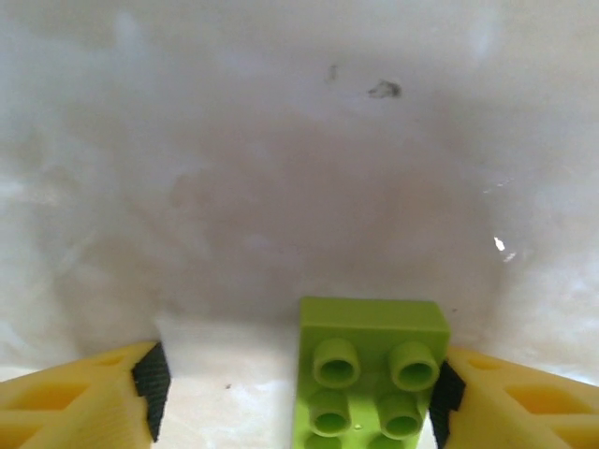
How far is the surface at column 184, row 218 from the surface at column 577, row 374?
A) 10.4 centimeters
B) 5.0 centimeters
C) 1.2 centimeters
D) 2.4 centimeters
A
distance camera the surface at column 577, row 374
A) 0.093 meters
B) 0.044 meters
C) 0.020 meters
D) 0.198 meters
A
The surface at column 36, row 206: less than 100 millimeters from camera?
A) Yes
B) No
A
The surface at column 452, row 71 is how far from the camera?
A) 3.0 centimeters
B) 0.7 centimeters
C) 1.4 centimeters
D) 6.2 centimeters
D
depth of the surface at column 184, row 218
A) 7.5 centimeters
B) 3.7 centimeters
A
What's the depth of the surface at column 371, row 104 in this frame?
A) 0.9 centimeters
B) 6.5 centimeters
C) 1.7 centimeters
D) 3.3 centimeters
B
